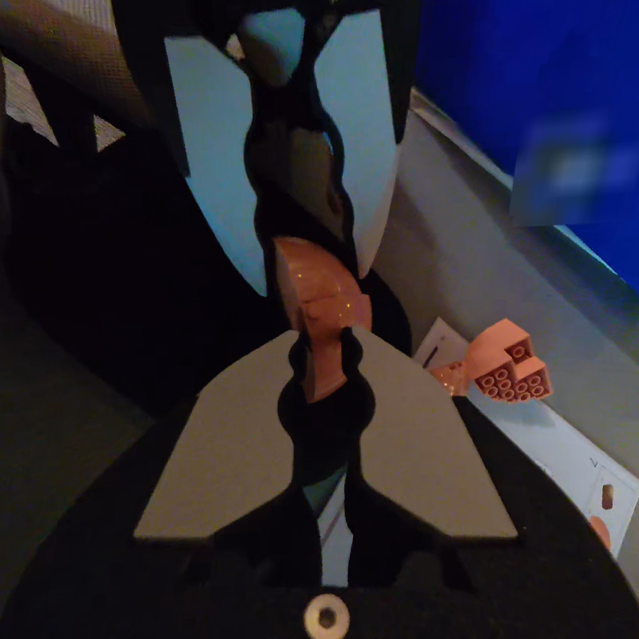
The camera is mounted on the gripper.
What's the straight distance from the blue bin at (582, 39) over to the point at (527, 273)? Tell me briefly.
About 120 millimetres.
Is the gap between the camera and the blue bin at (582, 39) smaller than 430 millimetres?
Yes.
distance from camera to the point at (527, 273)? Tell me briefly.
That's 252 millimetres.
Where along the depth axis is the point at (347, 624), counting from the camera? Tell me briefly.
The point at (347, 624) sits about 44 millimetres away.
